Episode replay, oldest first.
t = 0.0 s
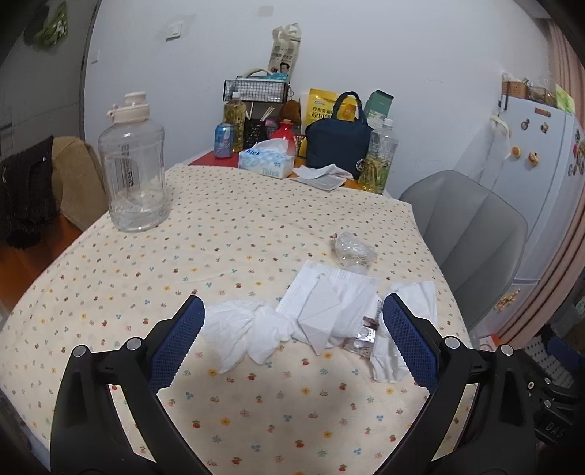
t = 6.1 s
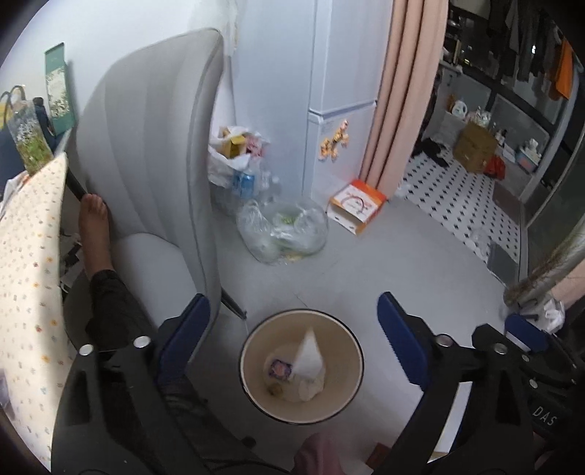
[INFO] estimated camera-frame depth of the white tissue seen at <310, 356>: 22.7 inches
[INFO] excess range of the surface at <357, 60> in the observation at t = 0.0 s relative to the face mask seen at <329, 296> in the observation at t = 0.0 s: 20.8 inches
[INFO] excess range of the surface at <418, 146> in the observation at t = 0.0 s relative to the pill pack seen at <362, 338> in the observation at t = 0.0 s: 28.7 inches
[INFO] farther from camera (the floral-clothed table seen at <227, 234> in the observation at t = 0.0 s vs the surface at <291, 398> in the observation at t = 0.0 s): The floral-clothed table seen at <227, 234> in the observation at t = 0.0 s
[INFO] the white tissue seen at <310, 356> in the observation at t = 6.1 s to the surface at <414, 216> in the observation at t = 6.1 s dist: 41.2 inches
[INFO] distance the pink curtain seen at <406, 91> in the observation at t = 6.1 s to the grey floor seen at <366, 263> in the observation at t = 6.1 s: 32.5 inches
